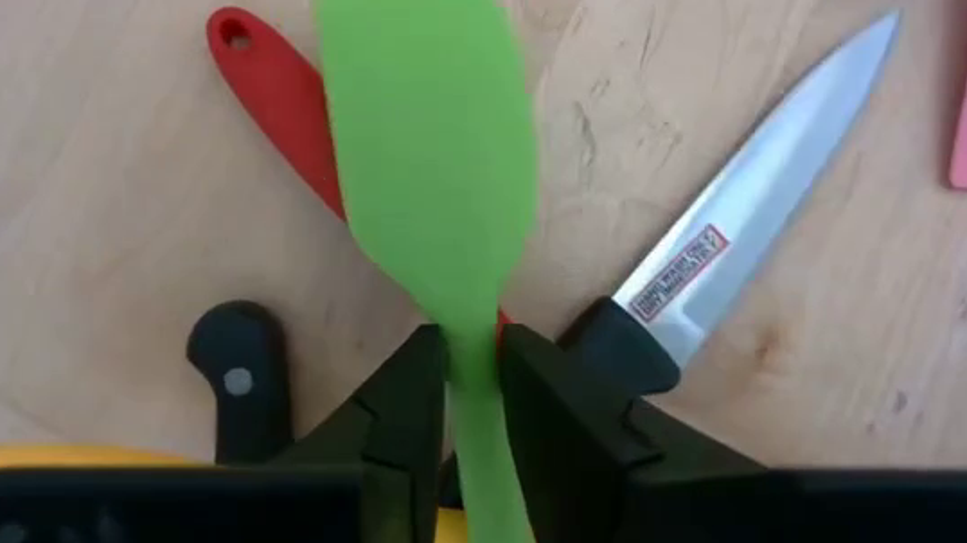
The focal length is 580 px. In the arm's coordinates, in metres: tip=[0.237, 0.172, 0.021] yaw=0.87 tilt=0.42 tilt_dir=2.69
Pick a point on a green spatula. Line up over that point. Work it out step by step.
Green spatula: at (437, 191)
Spot straight below the gripper: (467, 347)
Gap right in the image ≈ -0.005 m
Gap up in the image ≈ 0.029 m
Image right, in the arm's axes = (cos(yaw), sin(yaw)) = (cos(0.87), sin(0.87)) = (0.645, 0.764)
Image up, in the arm's axes = (-sin(yaw), cos(yaw)) = (-0.764, 0.645)
Move = gap right × image right + gap up × image up = -0.005 × (0.645, 0.764) + 0.029 × (-0.764, 0.645) = (-0.025, 0.015) m
Goal = tip + move = (0.237, 0.172) + (-0.025, 0.015) = (0.212, 0.187) m
Distance to move = √((-0.025)² + 0.015²) = 0.029 m
Already lined up (within 0.02 m)? 0.029 ≥ 0.02, so no
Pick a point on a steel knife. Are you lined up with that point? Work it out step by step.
Steel knife: at (734, 218)
Spot straight below the gripper: (467, 347)
Gap right in the image ≈ 0.058 m
Gap up in the image ≈ 0.027 m
Image right, in the arm's axes = (cos(yaw), sin(yaw)) = (cos(0.87), sin(0.87)) = (0.645, 0.764)
Image up, in the arm's axes = (-sin(yaw), cos(yaw)) = (-0.764, 0.645)
Move = gap right × image right + gap up × image up = 0.058 × (0.645, 0.764) + 0.027 × (-0.764, 0.645) = (0.017, 0.062) m
Goal = tip + move = (0.237, 0.172) + (0.017, 0.062) = (0.254, 0.234) m
Distance to move = √(0.017² + 0.062²) = 0.064 m
Lined up (within 0.02 m)? 0.064 ≥ 0.02, so no
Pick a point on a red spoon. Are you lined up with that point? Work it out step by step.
Red spoon: at (275, 90)
Spot straight below the gripper: (467, 347)
Gap right in the image ≈ -0.042 m
Gap up in the image ≈ 0.055 m
Image right, in the arm's axes = (cos(yaw), sin(yaw)) = (cos(0.87), sin(0.87)) = (0.645, 0.764)
Image up, in the arm's axes = (-sin(yaw), cos(yaw)) = (-0.764, 0.645)
Move = gap right × image right + gap up × image up = -0.042 × (0.645, 0.764) + 0.055 × (-0.764, 0.645) = (-0.069, 0.003) m
Goal = tip + move = (0.237, 0.172) + (-0.069, 0.003) = (0.168, 0.175) m
Distance to move = √((-0.069)² + 0.003²) = 0.069 m
Lined up (within 0.02 m)? 0.069 ≥ 0.02, so no
